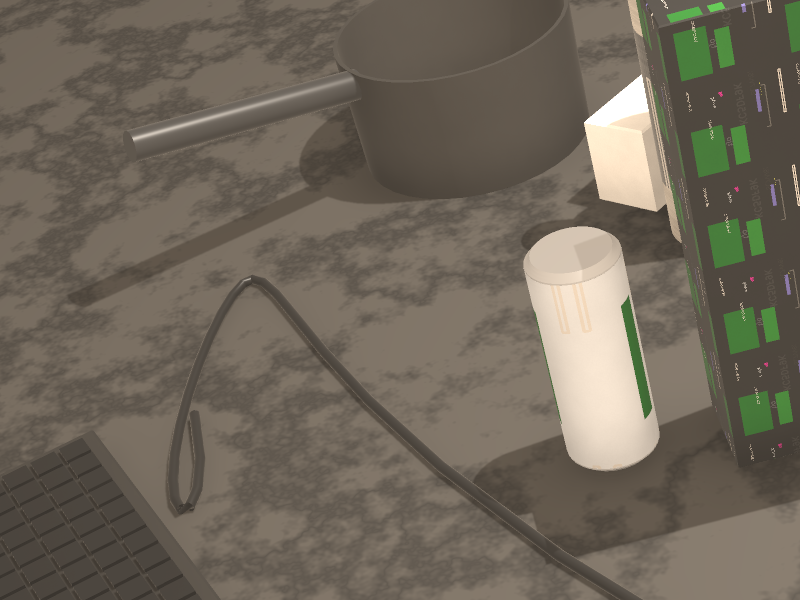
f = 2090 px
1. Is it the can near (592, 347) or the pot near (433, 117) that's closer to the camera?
The can
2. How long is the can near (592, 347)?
0.5 ft
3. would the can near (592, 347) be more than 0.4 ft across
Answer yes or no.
No
